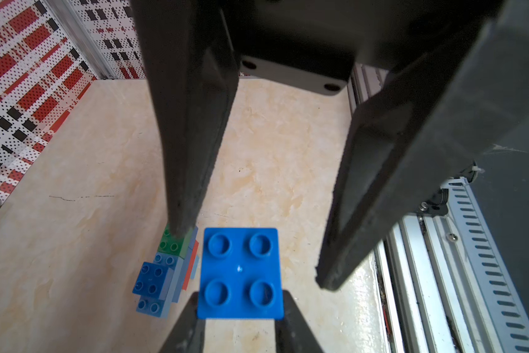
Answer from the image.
To grasp the blue toy brick at (240, 273), the gripper must open about 31 mm.
The blue toy brick at (240, 273) and the green brick at (172, 245) differ in depth, and the closer of them is the blue toy brick.
The real-world distance between the green brick at (172, 245) and the blue toy brick at (240, 273) is approximately 207 mm.
